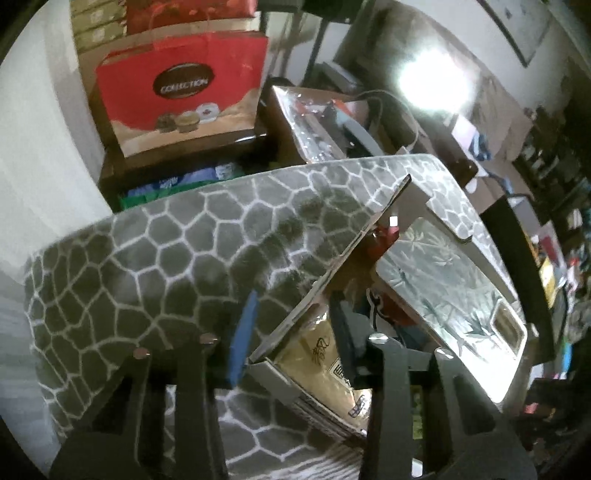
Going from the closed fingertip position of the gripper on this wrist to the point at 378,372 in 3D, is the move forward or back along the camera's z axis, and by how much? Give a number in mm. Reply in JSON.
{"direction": "back", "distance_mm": 66}

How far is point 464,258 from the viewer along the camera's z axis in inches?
5.54

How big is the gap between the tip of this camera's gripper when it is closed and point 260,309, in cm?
3.7

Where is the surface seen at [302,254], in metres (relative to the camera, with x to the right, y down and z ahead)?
(0.007, 0.013, 0.180)

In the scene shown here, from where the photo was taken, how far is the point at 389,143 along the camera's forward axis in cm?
59.0

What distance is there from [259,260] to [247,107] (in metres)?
0.421

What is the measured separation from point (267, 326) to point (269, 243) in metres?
0.064

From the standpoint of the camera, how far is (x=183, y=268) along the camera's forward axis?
0.153 m

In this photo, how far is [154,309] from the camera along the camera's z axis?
135 millimetres

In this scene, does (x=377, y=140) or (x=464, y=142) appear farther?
(x=464, y=142)

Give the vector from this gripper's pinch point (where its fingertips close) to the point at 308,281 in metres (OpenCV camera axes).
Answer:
(0.012, -0.002, 0.041)

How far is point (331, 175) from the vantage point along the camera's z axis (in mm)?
227

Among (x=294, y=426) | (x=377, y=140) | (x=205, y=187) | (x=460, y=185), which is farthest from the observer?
(x=377, y=140)

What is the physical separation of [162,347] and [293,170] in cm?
19.2

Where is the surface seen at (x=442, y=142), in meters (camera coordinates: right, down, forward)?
(0.374, -0.241, 0.446)

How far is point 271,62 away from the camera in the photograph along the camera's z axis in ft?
2.387

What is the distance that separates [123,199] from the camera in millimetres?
428

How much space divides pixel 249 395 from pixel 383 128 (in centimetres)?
73.1

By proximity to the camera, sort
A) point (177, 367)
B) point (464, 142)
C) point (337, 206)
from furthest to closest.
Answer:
point (464, 142)
point (337, 206)
point (177, 367)

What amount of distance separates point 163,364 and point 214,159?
50.1 centimetres

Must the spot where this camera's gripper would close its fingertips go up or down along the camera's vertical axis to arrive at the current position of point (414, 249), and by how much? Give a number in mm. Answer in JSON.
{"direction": "up", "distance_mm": 27}

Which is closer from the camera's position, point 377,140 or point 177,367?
point 177,367

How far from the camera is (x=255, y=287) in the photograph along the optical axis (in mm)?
160

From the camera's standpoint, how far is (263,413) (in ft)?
0.394

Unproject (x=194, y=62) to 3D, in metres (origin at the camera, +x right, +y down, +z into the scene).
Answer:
(-0.175, -0.313, 0.287)

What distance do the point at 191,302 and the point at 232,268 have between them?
0.040m

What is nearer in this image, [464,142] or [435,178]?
[435,178]
